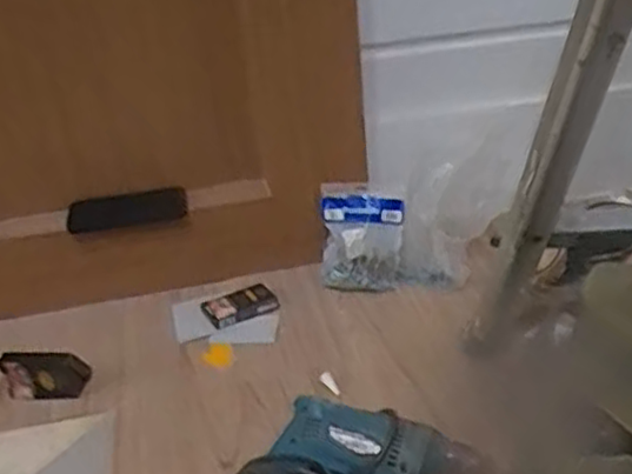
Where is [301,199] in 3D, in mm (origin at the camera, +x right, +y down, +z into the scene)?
(-20, -55, 1159)

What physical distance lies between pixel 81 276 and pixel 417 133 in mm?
537

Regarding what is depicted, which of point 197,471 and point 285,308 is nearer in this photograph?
point 197,471

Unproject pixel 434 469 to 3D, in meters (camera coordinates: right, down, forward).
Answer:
(0.119, 0.234, 0.788)

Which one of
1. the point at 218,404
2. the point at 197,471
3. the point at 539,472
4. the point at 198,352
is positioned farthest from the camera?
the point at 198,352

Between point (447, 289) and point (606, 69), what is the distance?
500mm

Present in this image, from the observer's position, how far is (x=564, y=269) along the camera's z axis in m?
0.93

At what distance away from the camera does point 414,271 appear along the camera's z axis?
1.11m

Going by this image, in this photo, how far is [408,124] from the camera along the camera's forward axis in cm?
120.4

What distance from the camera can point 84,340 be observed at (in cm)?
105.2

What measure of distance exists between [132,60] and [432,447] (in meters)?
0.78

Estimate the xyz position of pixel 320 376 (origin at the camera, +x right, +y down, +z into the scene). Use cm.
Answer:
(0.6, 16.9, 95.8)

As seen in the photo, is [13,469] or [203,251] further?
[203,251]

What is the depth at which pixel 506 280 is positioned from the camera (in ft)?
2.80

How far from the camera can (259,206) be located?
115.3 cm

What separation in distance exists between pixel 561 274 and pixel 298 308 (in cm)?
36.0

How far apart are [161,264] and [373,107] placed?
385 millimetres

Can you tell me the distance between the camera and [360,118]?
1.12m

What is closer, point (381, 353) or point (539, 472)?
point (539, 472)

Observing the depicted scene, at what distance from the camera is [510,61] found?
1207 mm

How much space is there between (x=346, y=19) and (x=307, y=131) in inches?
6.38

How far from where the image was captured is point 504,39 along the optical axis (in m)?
1.19

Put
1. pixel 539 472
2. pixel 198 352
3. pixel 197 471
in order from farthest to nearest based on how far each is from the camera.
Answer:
pixel 198 352 → pixel 197 471 → pixel 539 472
